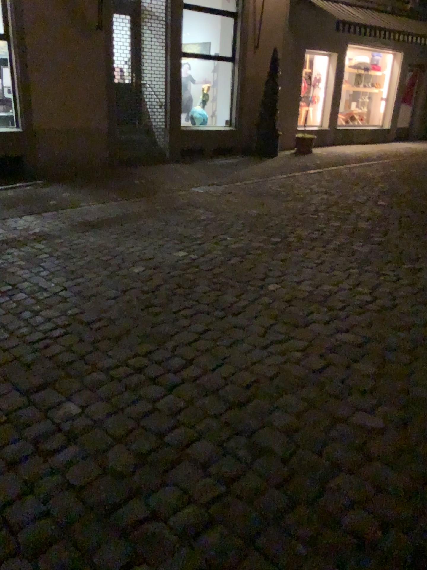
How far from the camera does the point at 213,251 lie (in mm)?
4520

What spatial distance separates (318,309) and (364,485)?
1.56 metres

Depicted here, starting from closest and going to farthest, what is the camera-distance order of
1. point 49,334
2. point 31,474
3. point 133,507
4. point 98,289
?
1. point 133,507
2. point 31,474
3. point 49,334
4. point 98,289

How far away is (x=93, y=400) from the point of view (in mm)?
2270

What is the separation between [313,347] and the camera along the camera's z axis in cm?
269

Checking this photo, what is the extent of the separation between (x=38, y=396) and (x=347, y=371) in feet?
5.17

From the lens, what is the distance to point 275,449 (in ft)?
6.23

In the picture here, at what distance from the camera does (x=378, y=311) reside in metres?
3.10

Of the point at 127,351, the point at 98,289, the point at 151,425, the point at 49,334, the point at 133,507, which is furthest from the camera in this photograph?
the point at 98,289

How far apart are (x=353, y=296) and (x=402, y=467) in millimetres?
1706

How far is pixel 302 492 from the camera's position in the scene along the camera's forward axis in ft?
5.53

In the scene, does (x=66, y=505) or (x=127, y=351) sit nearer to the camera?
(x=66, y=505)

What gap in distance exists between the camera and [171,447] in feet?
6.39

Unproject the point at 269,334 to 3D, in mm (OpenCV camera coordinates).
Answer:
(344, 336, 2857)

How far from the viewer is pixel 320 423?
6.73ft

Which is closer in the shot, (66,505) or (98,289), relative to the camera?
(66,505)

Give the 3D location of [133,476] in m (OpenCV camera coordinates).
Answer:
(-0.30, 0.76, 1.80)

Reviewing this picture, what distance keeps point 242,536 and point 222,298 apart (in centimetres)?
201

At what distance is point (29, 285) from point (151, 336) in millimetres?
1539

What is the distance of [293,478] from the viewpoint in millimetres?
1762

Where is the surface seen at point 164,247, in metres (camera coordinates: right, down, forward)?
(-0.48, -0.32, 4.71)

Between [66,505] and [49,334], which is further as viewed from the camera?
[49,334]

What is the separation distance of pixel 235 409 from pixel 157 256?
2505mm
